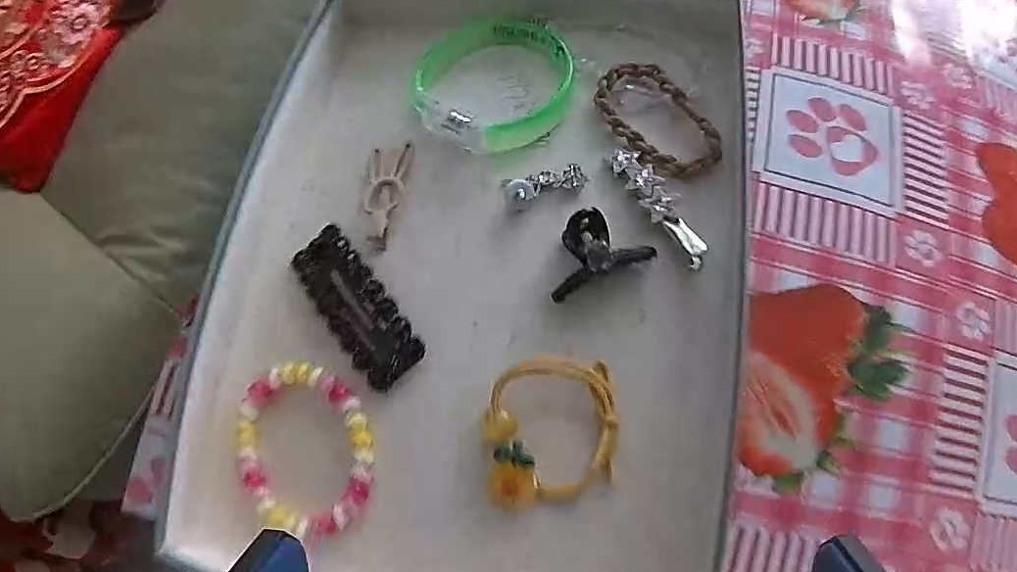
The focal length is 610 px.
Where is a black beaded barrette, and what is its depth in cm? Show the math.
Pixel: (340, 283)
Opposite edges: (328, 328), (384, 288)
Apparent span = sqrt((384 - 328)**2 + (328 - 288)**2) = 69 px
Physical span ~ 3.0 cm
Depth = focal length * physical span / apparent span = 610 * 3.0 / 69 = 26.5 cm
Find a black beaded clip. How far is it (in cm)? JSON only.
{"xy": [585, 234], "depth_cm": 24.6}
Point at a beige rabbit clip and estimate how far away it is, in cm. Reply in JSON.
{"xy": [389, 168], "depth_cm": 26.8}
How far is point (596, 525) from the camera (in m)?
0.228
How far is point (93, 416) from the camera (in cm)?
39.2
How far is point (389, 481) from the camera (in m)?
0.236
